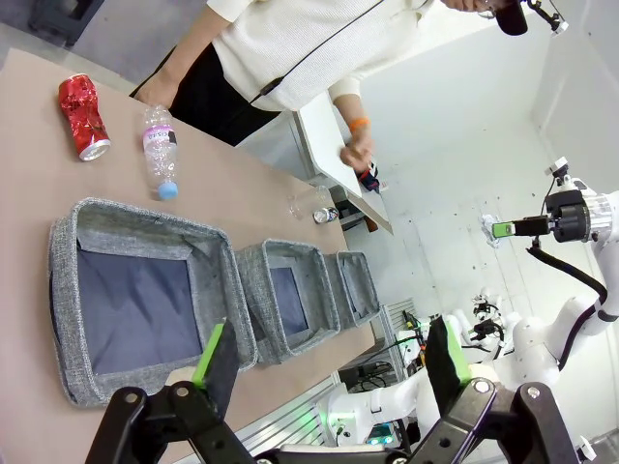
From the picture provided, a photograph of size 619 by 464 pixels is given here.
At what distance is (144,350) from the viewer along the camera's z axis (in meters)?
0.417

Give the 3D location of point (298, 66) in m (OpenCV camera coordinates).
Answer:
(-0.035, -0.406, 0.761)

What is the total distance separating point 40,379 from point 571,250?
4.104 meters

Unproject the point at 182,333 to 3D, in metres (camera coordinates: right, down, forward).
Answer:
(-0.197, 0.145, 0.489)

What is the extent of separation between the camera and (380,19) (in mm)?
687

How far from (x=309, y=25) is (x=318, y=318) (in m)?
0.694

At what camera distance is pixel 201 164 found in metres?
0.691

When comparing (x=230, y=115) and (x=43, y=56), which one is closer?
(x=230, y=115)

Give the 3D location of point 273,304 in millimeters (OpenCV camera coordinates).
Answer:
(-69, 116, 595)

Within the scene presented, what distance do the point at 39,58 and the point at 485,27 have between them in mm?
2499

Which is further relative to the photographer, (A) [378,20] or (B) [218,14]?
(A) [378,20]

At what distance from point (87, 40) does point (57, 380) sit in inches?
70.62

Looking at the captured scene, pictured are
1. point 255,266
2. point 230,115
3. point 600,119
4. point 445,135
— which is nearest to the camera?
point 255,266

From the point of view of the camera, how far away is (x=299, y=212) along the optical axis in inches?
40.90

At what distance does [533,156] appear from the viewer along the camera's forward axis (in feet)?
10.706

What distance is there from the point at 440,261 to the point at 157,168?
11.501 feet

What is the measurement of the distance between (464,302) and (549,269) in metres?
1.018

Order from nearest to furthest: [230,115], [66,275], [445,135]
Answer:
[66,275], [230,115], [445,135]

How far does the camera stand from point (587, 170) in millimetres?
2390

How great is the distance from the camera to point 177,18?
145.2cm

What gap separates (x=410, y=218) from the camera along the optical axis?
380.3 centimetres

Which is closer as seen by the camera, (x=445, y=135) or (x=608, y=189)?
(x=608, y=189)

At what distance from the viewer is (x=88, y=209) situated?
1.116ft
